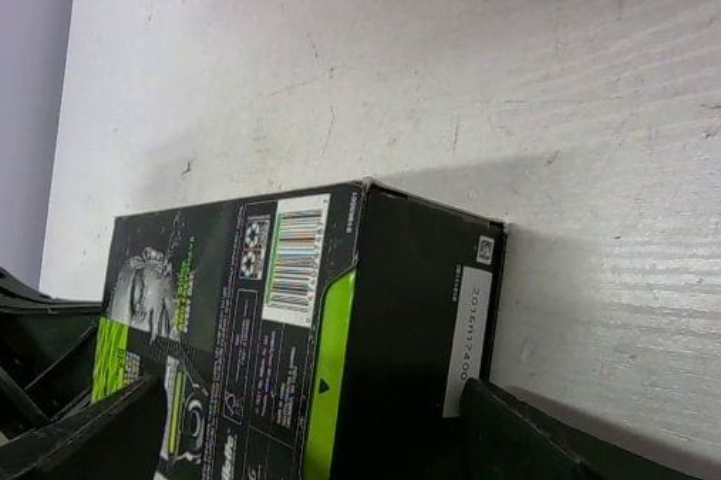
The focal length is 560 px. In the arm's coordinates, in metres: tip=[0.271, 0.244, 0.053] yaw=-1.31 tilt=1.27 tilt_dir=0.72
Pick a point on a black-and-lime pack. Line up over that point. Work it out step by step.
Black-and-lime pack: pixel (313, 324)
Where the gripper would land: (301, 382)
Error right in the picture ≈ 0.017 m
Error up in the picture ≈ 0.013 m
Picture right, in the arm's axes = (cos(yaw), sin(yaw)) = (cos(-1.31), sin(-1.31)) = (0.258, -0.966)
Picture up, in the arm's axes = (-sin(yaw), cos(yaw)) = (0.966, 0.258)
Move = error right × picture right + error up × picture up = 0.017 × (0.258, -0.966) + 0.013 × (0.966, 0.258) = (0.017, -0.013) m
Goal = tip + move = (0.271, 0.244) + (0.017, -0.013) = (0.288, 0.231) m
Distance to move = √(0.017² + (-0.013)²) = 0.021 m
Lined up before the move (within 0.02 m)? 0.021 ≥ 0.02, so no
